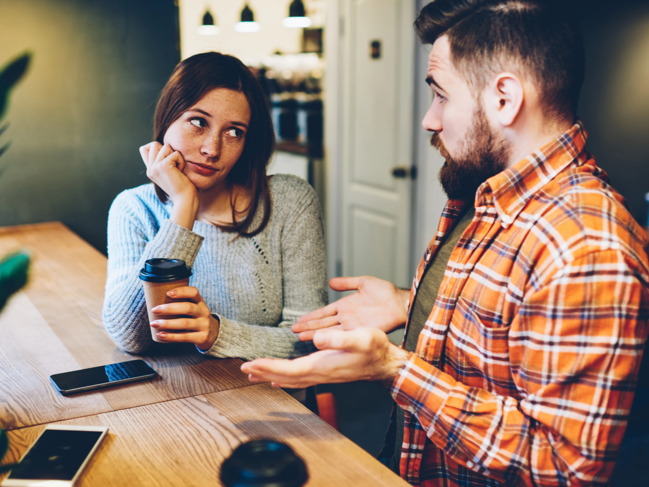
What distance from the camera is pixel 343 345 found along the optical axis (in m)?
0.90

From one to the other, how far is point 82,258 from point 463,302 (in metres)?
1.59

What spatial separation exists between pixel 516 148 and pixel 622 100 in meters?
3.11

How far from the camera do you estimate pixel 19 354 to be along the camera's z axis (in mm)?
1313

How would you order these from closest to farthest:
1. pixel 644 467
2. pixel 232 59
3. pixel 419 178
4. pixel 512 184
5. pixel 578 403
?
pixel 578 403
pixel 512 184
pixel 232 59
pixel 644 467
pixel 419 178

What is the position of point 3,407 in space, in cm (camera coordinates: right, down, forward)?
(-58, 30, 106)

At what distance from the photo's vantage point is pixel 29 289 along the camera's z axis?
1.79 m

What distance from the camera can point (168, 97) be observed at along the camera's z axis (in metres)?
1.54

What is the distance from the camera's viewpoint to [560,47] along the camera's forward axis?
40.6 inches

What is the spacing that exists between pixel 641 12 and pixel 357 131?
183cm

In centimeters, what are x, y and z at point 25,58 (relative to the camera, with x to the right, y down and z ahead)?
(-24, -15, 47)

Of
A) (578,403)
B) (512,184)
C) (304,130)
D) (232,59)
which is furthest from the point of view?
(304,130)

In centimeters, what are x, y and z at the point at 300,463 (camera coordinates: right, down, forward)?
(-3, 23, 63)

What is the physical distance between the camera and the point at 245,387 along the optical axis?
3.81 feet

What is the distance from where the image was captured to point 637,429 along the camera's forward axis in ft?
9.20

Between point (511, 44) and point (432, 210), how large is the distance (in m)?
2.32

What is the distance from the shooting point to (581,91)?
367cm

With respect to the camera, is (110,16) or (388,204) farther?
(388,204)

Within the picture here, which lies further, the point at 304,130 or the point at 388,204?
the point at 304,130

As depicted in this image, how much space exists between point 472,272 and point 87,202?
215 cm

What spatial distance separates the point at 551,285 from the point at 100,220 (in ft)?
7.65

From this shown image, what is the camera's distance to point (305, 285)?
5.14ft
